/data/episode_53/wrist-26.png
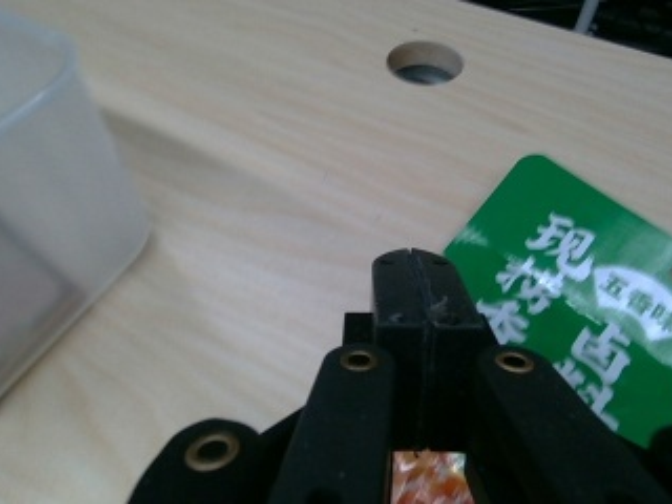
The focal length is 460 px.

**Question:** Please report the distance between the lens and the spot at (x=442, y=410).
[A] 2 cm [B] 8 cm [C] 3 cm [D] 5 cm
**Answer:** [B] 8 cm

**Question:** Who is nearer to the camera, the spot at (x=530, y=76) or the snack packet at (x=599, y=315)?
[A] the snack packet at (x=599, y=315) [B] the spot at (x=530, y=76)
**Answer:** [A] the snack packet at (x=599, y=315)

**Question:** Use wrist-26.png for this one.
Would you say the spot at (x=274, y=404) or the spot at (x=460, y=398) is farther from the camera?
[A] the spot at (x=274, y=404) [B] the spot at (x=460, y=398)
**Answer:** [A] the spot at (x=274, y=404)

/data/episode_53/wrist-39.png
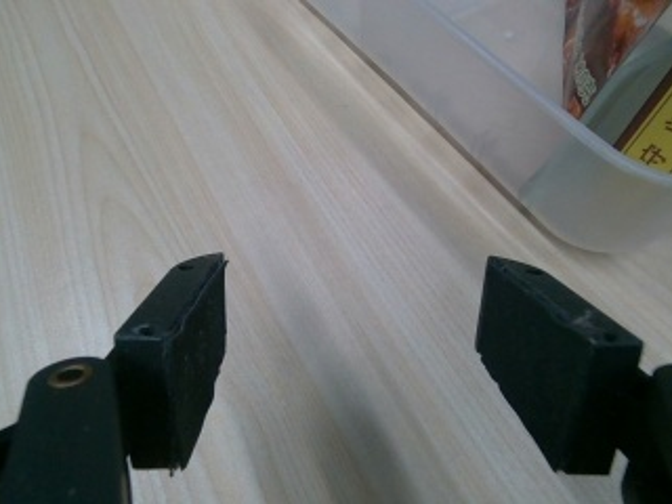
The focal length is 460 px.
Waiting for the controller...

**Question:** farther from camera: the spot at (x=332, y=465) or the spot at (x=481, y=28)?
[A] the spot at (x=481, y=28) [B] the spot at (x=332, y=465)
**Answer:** [A] the spot at (x=481, y=28)

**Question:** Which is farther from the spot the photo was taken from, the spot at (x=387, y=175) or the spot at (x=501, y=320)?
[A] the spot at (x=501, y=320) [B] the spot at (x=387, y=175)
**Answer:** [B] the spot at (x=387, y=175)

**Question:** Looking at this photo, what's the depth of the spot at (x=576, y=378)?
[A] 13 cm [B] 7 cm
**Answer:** [B] 7 cm

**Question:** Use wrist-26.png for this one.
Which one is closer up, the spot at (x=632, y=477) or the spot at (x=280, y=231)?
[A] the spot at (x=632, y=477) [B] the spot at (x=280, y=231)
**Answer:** [A] the spot at (x=632, y=477)

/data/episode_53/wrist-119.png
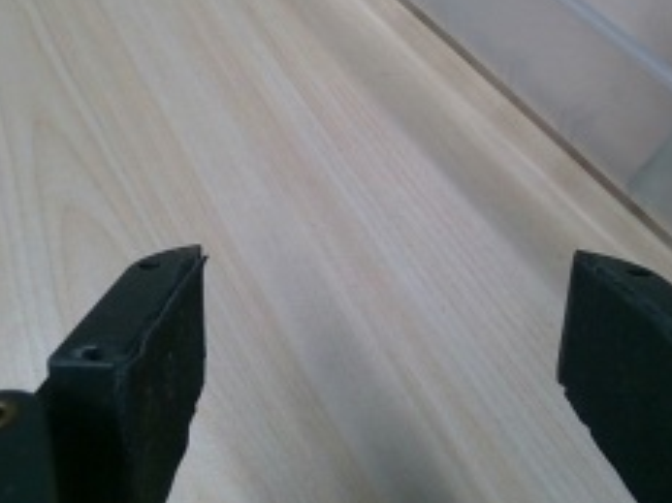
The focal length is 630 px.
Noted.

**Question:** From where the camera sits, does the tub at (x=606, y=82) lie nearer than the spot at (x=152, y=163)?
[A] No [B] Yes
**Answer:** [B] Yes

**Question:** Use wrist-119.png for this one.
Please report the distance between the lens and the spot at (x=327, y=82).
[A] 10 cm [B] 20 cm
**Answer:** [B] 20 cm

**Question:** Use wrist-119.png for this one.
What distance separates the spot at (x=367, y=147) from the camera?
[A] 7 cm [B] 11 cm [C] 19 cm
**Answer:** [C] 19 cm

